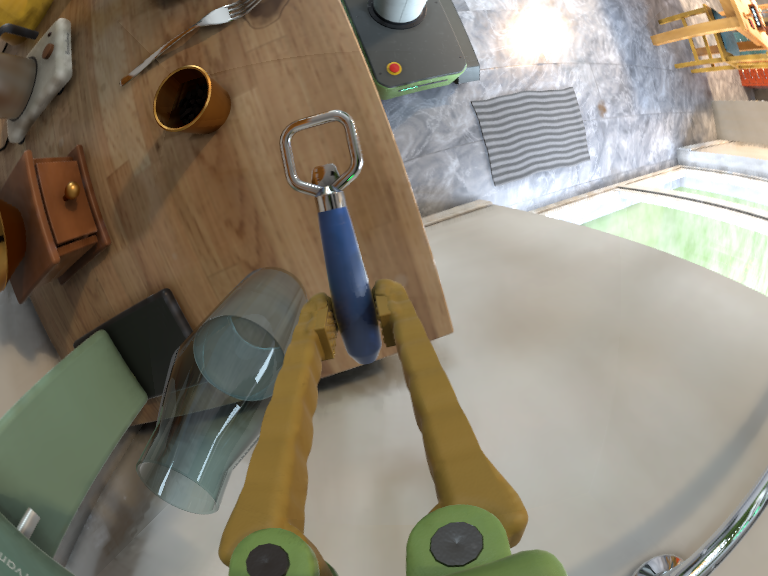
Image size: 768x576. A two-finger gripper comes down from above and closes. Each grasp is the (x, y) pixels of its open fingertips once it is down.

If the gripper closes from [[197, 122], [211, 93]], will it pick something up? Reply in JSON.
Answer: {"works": false, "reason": "too_narrow"}

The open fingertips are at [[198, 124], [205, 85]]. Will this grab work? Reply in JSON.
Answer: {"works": false, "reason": "too_narrow"}

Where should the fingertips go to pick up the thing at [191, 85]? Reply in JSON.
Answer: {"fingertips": [[186, 145], [225, 71]]}

